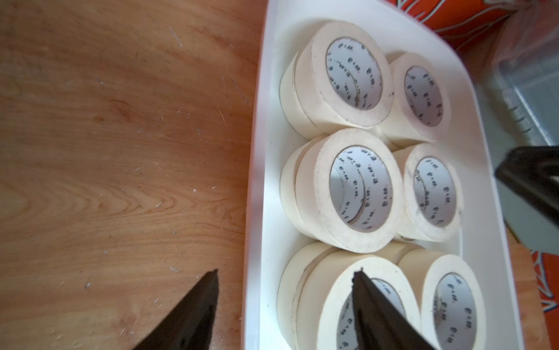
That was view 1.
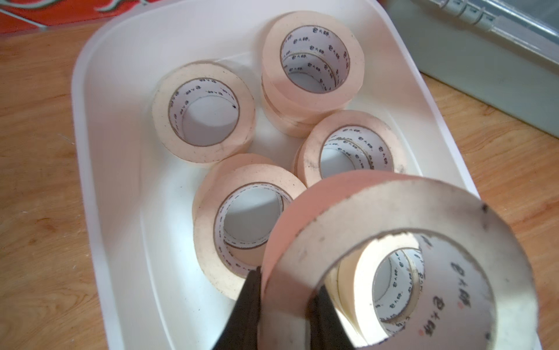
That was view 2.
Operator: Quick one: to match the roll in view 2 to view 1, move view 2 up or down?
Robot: Down.
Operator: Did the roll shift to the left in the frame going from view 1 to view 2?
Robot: Yes.
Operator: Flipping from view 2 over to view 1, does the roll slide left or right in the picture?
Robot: Right.
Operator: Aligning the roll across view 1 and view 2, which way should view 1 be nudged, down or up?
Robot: Up.
